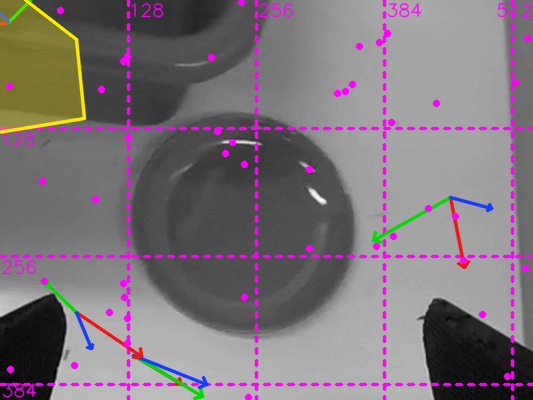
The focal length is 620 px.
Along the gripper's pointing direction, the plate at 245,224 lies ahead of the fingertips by 0.193 m.
